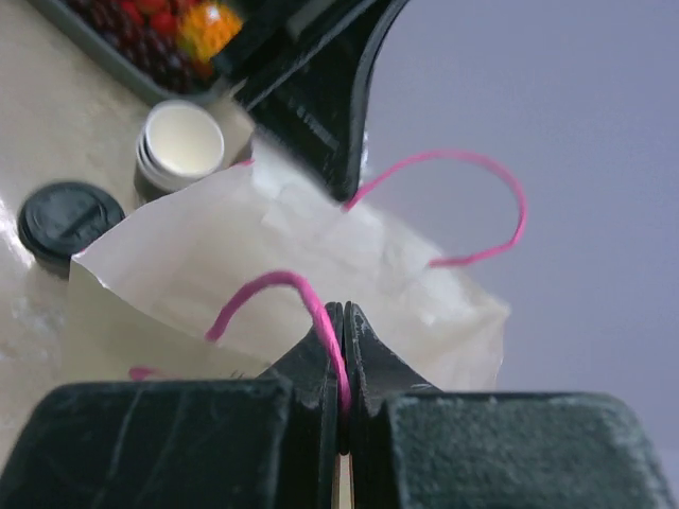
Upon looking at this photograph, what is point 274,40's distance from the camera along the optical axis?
188 mm

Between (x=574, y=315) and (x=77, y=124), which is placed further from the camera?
(x=574, y=315)

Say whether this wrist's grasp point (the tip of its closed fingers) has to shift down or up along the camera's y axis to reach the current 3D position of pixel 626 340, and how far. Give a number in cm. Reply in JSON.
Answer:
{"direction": "down", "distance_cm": 9.5}

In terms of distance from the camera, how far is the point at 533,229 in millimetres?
598

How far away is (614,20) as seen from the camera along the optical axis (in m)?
0.44

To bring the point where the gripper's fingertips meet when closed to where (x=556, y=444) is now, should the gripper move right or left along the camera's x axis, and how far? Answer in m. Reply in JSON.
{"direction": "right", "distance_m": 0.017}

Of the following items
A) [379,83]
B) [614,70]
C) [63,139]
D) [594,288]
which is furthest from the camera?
[379,83]

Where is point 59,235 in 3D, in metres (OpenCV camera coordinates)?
(-0.269, -0.023, 0.386)

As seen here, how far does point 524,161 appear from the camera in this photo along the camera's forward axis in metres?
0.56

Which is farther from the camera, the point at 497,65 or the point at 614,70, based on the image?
the point at 497,65

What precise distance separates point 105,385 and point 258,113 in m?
0.21

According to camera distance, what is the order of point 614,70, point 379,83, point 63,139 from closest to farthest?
1. point 614,70
2. point 63,139
3. point 379,83

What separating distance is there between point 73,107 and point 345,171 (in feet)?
1.63

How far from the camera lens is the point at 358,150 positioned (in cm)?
23.1

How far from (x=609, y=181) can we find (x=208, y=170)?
48.1 centimetres

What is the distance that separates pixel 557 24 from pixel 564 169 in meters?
0.17

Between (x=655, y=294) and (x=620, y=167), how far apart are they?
0.18 meters

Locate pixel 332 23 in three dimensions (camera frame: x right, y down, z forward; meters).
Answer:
(-0.007, -0.106, 0.185)

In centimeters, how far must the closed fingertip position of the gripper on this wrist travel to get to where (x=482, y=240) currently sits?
55.4

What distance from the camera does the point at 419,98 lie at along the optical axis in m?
0.61

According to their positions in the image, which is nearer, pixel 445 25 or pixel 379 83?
pixel 445 25

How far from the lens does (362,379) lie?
0.08m

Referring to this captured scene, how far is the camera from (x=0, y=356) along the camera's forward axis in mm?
427

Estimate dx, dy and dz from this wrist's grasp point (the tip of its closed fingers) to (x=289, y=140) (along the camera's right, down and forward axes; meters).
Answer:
(-0.031, -0.084, 0.080)

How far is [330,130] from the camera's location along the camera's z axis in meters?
0.22

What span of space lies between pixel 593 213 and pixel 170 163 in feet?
1.70

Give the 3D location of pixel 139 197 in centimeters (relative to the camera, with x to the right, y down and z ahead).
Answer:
(-27.5, -8.4, 54.8)
